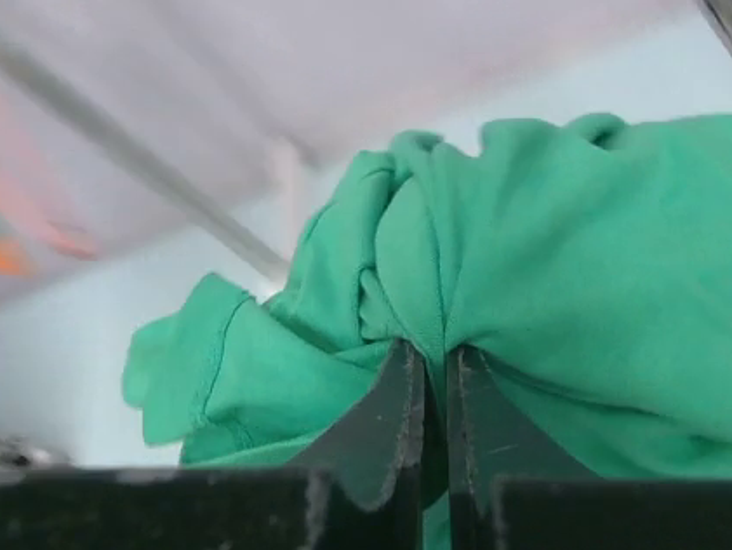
Q1. Which has the larger distance to the camera, the point at (120, 263) or the point at (703, 7)?
A1. point at (120, 263)

Q2. Which has the larger distance to the camera, the point at (58, 216) or the point at (40, 129)?
A2. point at (58, 216)

Q3. Which has the larger distance to the camera, the point at (169, 82) or the point at (21, 357)?
A3. point at (21, 357)

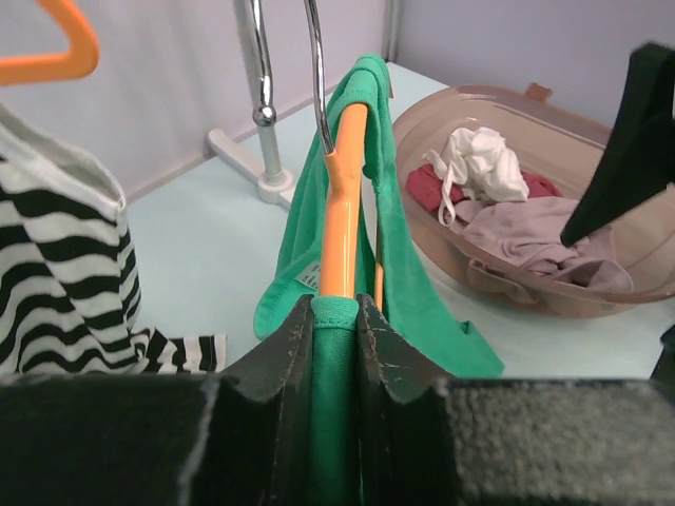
Q4. Which has the larger distance to the camera, the point at (97, 449) or the point at (418, 124)?
A4. point at (418, 124)

Q5. Which has the larger distance to the camera, the point at (32, 70) or the point at (564, 154)?
A5. point at (564, 154)

Q6. Which has the larger distance to the camera, the point at (625, 317) or the point at (97, 322)?
A6. point at (625, 317)

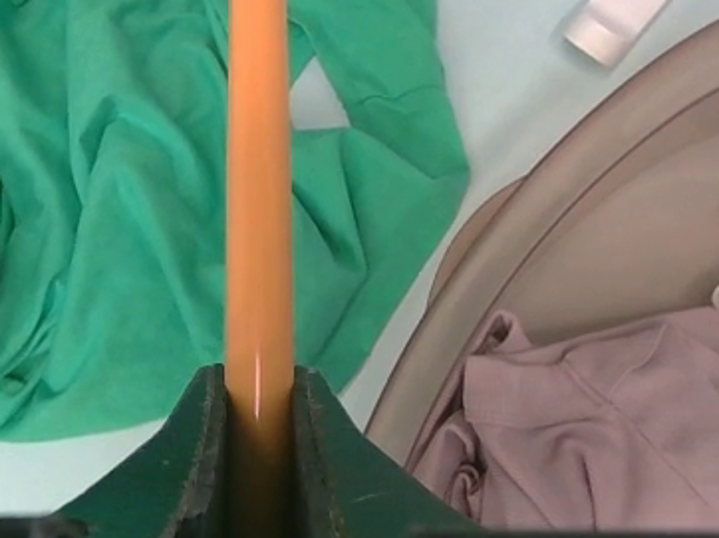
Q7. Which has the larger distance to the camera, the point at (543, 360) or the point at (179, 38)?
A7. point at (179, 38)

Q8. Which has the larger distance to the camera, the point at (410, 112) or the point at (312, 400)?
A8. point at (410, 112)

Q9. Which has the larger distance to the camera, the point at (692, 2) or the point at (233, 485)?
A9. point at (692, 2)

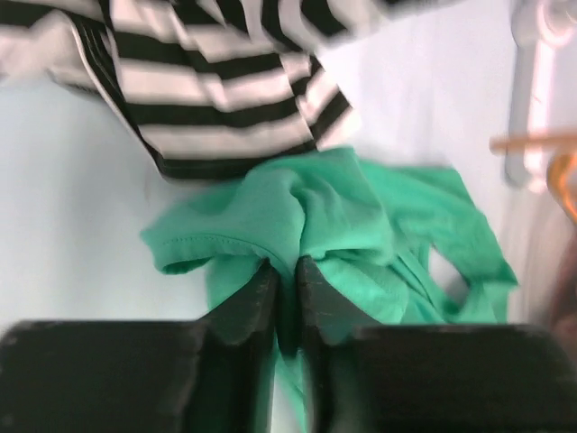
Q10. Which has the larger distance to the camera, the point at (266, 270) or the point at (267, 98)?
A10. point at (267, 98)

Q11. Which has the larger distance to the camera, the point at (544, 22) or the point at (86, 172)?
A11. point at (544, 22)

Q12. Which has the larger distance to the camera, the point at (300, 272) or the point at (109, 167)?
A12. point at (109, 167)

